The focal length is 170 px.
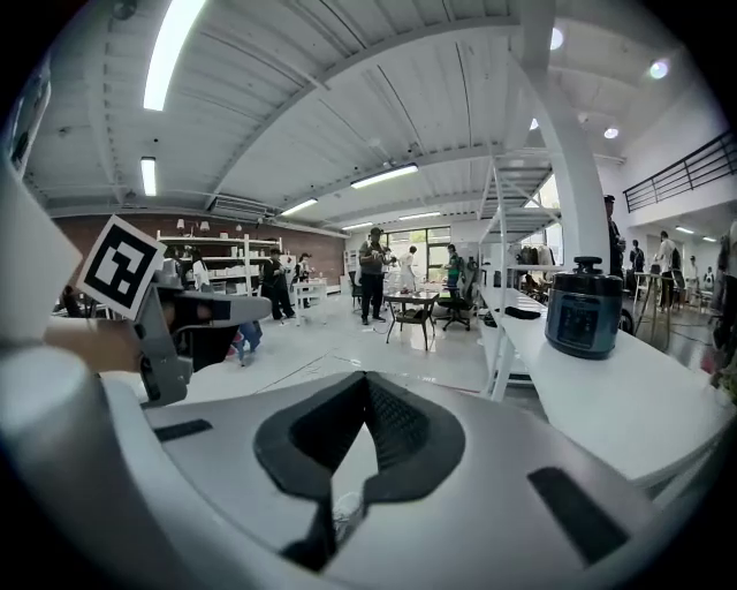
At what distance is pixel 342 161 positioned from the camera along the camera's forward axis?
2589 millimetres

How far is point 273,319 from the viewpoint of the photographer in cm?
346.7

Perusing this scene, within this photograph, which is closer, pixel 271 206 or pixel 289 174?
pixel 289 174

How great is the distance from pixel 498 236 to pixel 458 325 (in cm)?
157.8

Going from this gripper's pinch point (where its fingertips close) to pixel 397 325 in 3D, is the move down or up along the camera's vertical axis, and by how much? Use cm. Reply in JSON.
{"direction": "down", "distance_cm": 59.1}

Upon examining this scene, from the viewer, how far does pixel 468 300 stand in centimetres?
256.7

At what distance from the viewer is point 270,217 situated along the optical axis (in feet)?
14.22

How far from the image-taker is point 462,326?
2700mm

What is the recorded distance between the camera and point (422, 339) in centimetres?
235.2

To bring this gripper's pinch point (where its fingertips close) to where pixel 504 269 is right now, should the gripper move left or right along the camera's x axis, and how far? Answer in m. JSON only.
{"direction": "right", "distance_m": 0.979}

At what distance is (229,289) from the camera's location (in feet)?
11.26

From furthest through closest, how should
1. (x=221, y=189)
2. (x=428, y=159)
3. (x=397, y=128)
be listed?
(x=221, y=189) → (x=428, y=159) → (x=397, y=128)

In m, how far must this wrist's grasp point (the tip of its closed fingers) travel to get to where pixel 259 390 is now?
1.74

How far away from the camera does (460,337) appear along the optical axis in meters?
2.31

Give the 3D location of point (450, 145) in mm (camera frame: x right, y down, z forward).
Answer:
(1269, -2180, 2046)

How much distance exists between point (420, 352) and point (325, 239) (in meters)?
5.06

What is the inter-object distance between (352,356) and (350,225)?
4501mm

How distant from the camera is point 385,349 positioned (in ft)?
6.88

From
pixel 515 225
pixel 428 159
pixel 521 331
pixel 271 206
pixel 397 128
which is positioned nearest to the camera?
pixel 521 331

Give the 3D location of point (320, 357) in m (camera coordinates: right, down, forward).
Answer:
(-0.551, 0.812, 1.933)

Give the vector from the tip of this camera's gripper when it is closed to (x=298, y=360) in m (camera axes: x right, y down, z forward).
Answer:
(-0.789, 0.773, 1.754)

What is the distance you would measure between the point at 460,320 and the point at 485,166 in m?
2.86

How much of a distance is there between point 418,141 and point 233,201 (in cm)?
407.5

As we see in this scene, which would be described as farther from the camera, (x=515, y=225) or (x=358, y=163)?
(x=358, y=163)

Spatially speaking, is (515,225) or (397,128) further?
(397,128)

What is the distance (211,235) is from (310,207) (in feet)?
9.12

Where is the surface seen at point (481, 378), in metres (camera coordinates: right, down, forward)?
(1.068, 0.835, 1.343)
